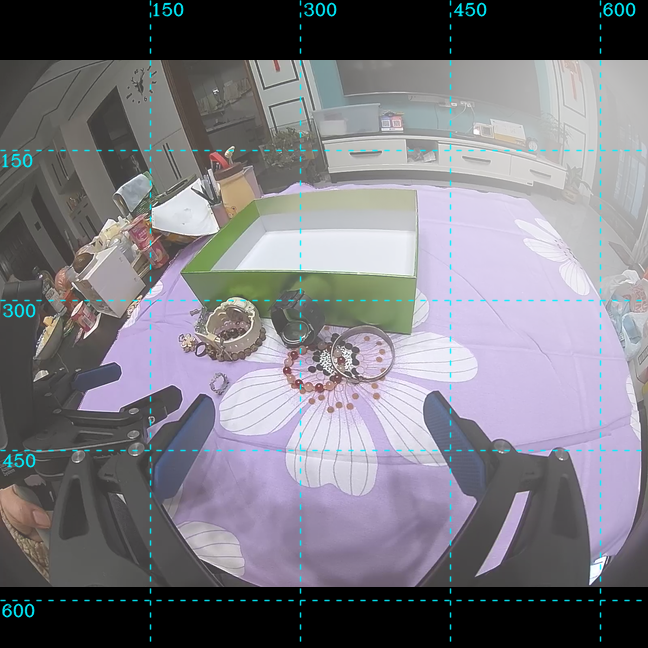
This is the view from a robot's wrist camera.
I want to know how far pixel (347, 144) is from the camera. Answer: around 145.4 cm
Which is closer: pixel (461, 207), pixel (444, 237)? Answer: pixel (444, 237)
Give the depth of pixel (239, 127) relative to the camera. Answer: around 261.2 cm
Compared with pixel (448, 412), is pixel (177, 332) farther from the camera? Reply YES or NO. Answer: YES
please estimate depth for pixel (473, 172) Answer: around 134.2 cm
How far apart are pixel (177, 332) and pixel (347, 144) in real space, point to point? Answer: around 177.3 cm
